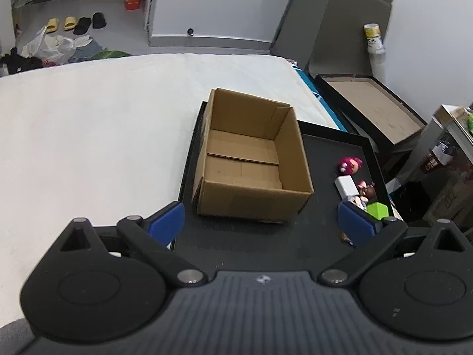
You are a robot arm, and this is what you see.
what is distance of the black tray located at (308, 243) to the camera
Roughly is fine. Tell me briefly.
39 cm or so.

what is distance of the cardboard box located at (253, 171) to the camera
Roughly is fine. Tell me briefly.
45 cm or so.

Ignore everything else; how wide is the cardboard box located at (253, 171)? Roughly is fine. Tell me briefly.
About 16 cm, judging by the image.

How much is the distance from the cardboard box located at (253, 171) to the black tray located at (308, 243)? Roughly is fine. Tell me briefly.
I'd say 16 cm.

